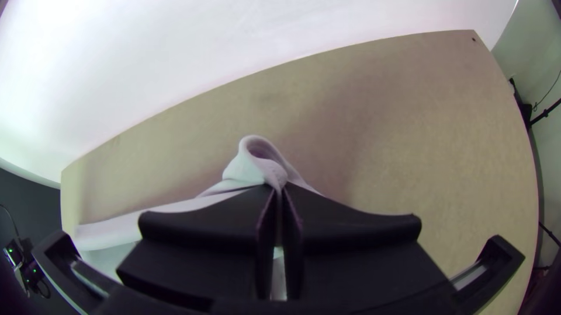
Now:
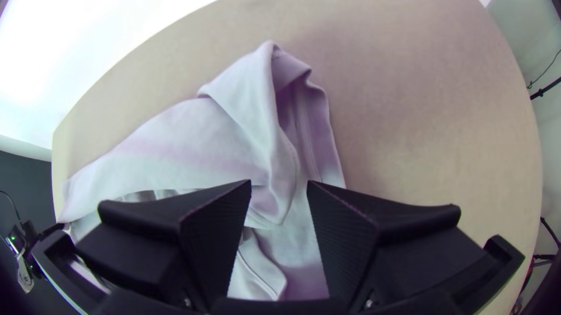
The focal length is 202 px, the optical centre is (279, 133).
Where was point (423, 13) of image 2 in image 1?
[445, 109]
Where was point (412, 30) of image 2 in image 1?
[432, 137]
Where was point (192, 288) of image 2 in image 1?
on the gripper
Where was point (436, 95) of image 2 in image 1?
[444, 210]
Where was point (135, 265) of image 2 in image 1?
on the gripper
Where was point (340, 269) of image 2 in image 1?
on the gripper
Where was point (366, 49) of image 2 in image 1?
[384, 170]
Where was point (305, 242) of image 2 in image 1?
out of view
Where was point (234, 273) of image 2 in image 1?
out of view
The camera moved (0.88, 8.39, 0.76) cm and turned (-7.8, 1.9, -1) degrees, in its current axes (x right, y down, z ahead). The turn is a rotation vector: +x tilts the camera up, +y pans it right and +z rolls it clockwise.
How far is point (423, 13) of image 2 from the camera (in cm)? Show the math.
Same point in image 1: (445, 109)
Lens distortion: too large to triangulate
Estimated depth: about 13.9 cm
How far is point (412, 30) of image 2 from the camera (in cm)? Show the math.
Same point in image 1: (432, 137)
Lens distortion: too large to triangulate
Estimated depth: about 14.0 cm
